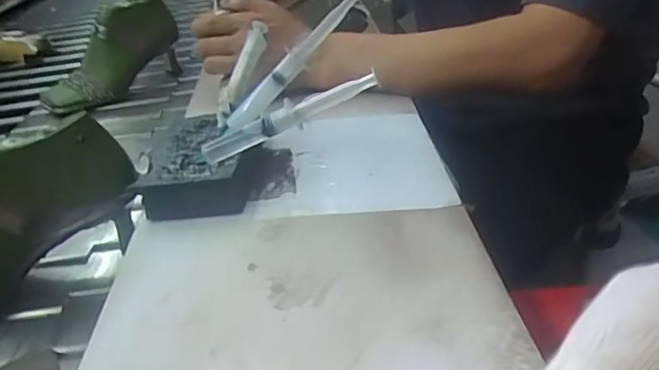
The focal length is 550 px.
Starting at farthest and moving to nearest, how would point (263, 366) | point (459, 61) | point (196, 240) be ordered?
point (459, 61)
point (196, 240)
point (263, 366)

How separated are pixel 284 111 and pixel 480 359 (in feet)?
0.732

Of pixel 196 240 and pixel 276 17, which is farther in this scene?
pixel 276 17

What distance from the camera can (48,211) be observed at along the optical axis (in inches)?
16.41

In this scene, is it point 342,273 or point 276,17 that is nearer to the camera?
point 342,273

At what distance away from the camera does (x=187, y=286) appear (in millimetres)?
357

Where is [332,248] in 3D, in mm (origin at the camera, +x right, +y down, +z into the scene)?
(2, 44, 379)

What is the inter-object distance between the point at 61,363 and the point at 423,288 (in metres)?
0.256

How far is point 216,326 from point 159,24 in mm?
681

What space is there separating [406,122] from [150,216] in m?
0.256

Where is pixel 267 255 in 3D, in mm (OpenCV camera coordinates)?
(-42, 48, 377)

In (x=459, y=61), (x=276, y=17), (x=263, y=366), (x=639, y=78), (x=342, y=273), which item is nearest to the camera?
(x=263, y=366)

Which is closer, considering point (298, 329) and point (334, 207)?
point (298, 329)

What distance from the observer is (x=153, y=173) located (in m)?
0.427

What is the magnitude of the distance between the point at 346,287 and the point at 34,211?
9.67 inches

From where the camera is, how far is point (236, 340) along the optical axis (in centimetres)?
31.5

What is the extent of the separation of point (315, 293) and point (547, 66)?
1.173 ft

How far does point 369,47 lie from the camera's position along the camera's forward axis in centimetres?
56.3

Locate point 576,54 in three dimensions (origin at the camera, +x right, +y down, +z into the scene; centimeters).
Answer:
(24.8, -13.1, 55.1)

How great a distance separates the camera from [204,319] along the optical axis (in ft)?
1.083

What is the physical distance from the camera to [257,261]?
1.222 feet

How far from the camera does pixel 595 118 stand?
804mm

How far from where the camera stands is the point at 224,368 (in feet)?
0.981
